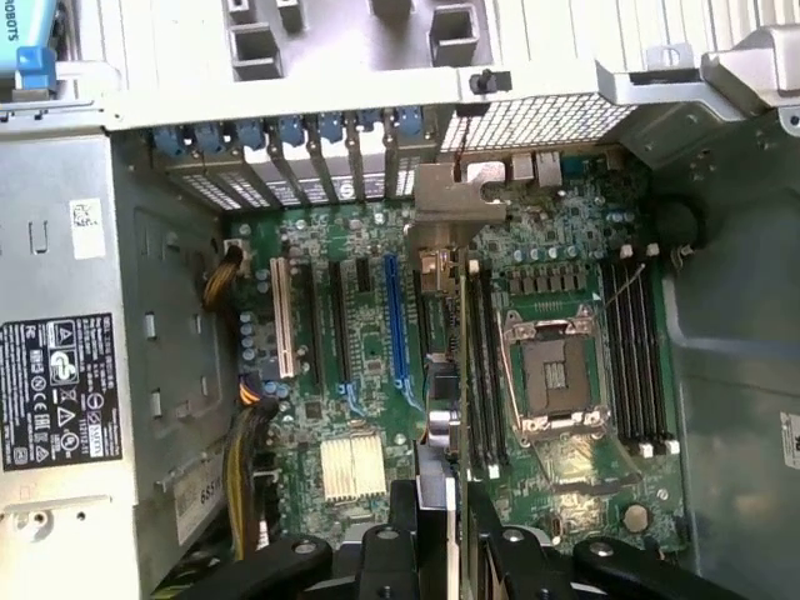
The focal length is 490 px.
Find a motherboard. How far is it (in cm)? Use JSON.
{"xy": [345, 336], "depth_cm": 35.7}
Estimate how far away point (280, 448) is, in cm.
35.9
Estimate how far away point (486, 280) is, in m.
0.366
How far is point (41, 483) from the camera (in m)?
0.210
